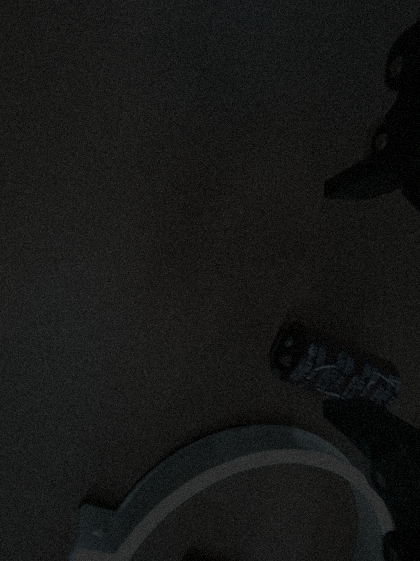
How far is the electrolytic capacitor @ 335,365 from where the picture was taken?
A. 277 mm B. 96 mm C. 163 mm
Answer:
C.
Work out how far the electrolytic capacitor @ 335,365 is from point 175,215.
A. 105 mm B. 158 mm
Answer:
A.
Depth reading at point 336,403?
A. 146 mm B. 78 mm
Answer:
A.
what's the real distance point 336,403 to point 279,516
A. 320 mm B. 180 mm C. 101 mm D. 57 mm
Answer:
C.
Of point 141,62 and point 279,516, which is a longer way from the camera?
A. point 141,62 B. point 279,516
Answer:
B.
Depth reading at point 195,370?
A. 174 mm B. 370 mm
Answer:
A.
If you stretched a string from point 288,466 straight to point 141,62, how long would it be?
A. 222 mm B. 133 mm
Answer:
A.
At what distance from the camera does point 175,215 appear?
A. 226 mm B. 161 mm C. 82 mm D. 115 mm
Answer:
B.
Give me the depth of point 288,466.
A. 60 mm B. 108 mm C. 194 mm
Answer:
C.
